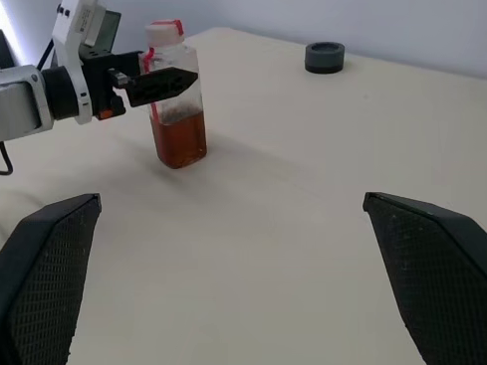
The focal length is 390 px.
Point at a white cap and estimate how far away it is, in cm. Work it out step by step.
Location: (163, 32)
Opposite edges: (147, 35), (183, 30)
Apparent size = sqrt((183 - 147)**2 + (35 - 30)**2) = 36 px
Real size ~ 3.5 cm
Depth = focal length * real size / apparent size = 390 * 3.5 / 36 = 37.9 cm
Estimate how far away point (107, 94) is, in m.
0.371
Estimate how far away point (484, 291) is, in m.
0.061
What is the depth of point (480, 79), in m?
0.552
